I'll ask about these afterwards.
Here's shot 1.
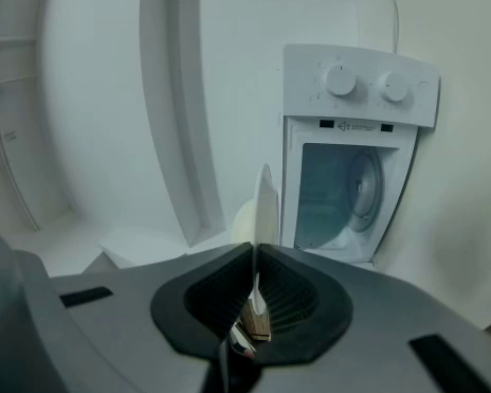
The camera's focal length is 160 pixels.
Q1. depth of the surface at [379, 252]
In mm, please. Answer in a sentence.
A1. The camera is 318 millimetres from the surface at [379, 252].

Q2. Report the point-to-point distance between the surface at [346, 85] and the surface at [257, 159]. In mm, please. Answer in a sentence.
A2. It comes to 497 millimetres.

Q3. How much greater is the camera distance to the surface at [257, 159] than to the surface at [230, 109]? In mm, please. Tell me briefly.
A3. 87 millimetres, approximately.

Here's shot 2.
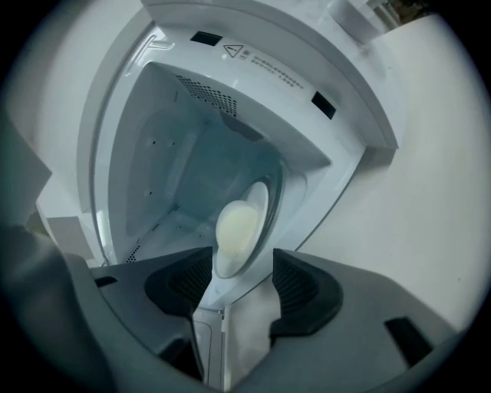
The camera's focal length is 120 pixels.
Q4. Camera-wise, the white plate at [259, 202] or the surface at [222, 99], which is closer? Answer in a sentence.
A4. The surface at [222, 99] sits closer.

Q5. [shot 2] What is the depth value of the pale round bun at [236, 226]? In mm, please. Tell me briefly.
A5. Estimated at 148 millimetres.

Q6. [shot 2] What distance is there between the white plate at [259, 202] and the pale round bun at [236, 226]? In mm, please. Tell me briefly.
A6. Estimated: 44 millimetres.

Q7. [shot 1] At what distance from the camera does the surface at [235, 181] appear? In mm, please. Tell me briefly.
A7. Approximately 715 millimetres.

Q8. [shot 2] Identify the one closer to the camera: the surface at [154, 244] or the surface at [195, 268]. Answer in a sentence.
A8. It's the surface at [195, 268].

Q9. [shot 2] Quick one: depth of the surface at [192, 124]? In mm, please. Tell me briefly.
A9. Roughly 222 millimetres from the viewpoint.

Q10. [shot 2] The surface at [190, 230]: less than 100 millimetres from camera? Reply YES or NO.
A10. NO.

